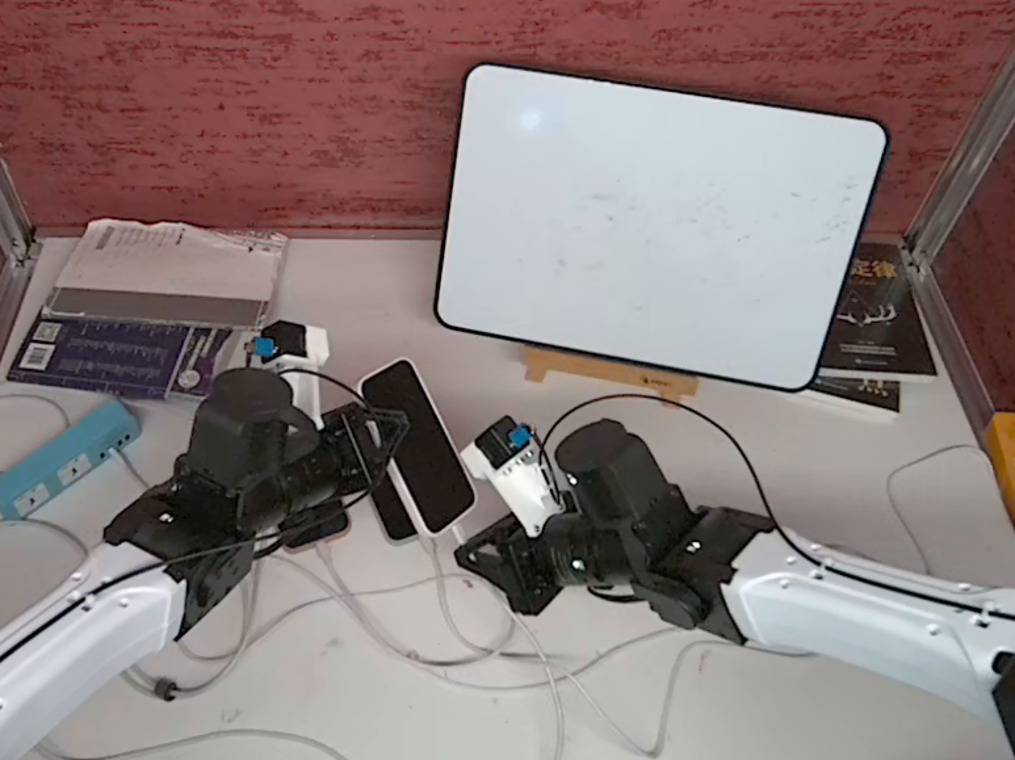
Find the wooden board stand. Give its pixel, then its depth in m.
(672, 387), 1.032 m
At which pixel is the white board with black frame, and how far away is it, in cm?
(720, 238), 96.9 cm
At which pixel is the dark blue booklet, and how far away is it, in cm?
(155, 357), 106.9 cm
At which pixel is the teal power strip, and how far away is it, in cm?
(16, 492), 95.1 cm
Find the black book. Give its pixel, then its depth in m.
(875, 345), 1.091 m
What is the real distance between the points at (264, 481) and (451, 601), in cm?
34.3
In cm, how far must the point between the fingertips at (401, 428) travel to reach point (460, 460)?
6.3
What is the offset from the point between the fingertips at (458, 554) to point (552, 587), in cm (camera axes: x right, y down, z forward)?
7.3, 0.9, -7.3
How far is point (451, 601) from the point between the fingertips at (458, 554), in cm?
10.4
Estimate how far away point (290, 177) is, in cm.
120.6
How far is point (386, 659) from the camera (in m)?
0.88
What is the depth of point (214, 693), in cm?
85.4
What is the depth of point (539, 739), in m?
0.83
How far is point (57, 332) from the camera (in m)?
1.10
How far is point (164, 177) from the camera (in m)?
1.21
